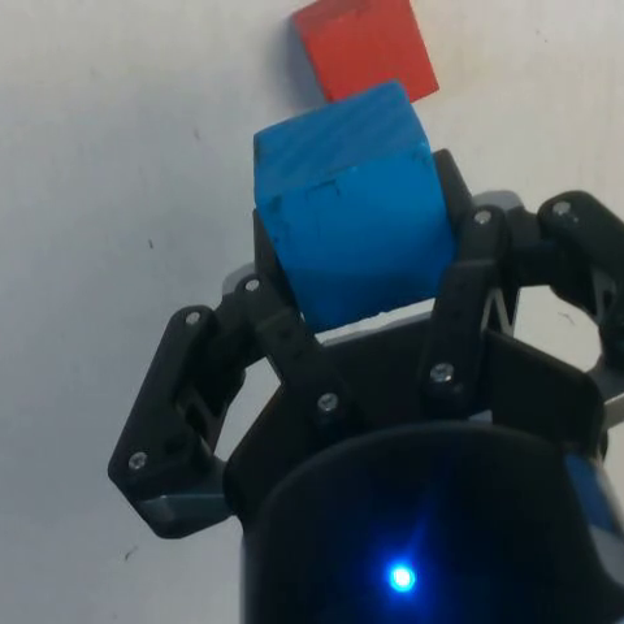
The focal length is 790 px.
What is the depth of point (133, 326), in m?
0.478
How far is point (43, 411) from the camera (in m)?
0.507
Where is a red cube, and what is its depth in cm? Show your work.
Location: (362, 47)
Edge pixels: (306, 51), (427, 51)
Size in the image = 427 - 306 = 121 px
Real size ≈ 5.4 cm
Distance from the camera = focal length * real size / size in the image = 790 * 5.4 / 121 = 35.3 cm
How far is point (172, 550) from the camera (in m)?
0.576
